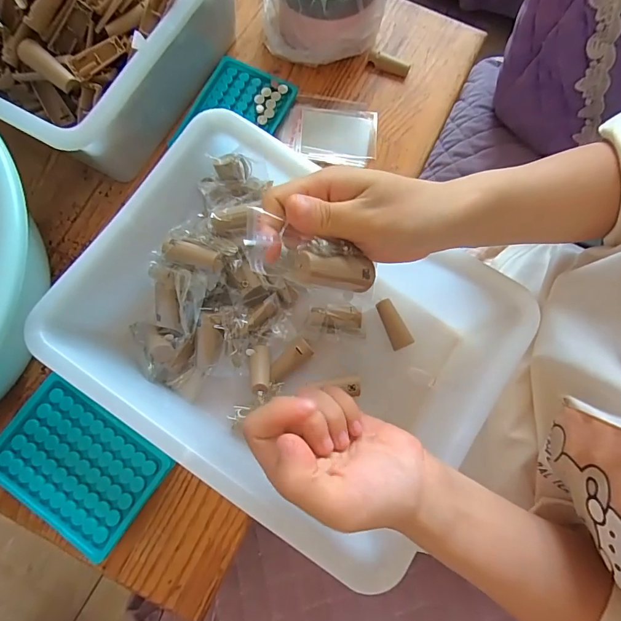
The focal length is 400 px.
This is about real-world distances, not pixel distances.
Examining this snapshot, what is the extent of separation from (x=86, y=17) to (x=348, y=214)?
332 millimetres

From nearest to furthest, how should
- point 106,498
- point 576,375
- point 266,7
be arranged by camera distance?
1. point 576,375
2. point 106,498
3. point 266,7

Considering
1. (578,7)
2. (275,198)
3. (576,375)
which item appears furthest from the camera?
(578,7)

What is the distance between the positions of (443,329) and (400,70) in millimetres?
305

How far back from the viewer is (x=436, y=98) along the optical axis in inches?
18.21

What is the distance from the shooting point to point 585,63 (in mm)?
406

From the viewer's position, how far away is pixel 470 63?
466 millimetres

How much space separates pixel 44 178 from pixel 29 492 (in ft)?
1.045

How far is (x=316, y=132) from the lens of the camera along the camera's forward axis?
45.2cm

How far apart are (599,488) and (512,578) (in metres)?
0.072

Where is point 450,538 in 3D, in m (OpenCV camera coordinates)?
(0.074, 0.120, 0.212)

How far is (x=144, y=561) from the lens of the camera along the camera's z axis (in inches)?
14.13

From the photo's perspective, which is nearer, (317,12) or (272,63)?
(317,12)

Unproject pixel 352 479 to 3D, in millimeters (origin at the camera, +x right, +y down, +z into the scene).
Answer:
(20, 79, 188)

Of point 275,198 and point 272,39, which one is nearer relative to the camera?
point 275,198

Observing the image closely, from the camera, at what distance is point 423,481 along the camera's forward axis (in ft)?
0.688

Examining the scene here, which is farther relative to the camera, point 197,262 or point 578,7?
point 578,7

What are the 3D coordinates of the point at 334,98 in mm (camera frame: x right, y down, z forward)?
(27, -244, 463)

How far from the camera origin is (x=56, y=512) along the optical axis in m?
0.327

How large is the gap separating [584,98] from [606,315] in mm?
308

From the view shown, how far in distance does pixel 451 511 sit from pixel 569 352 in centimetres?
14.1

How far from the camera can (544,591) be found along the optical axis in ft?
0.790

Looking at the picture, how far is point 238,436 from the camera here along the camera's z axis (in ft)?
1.218
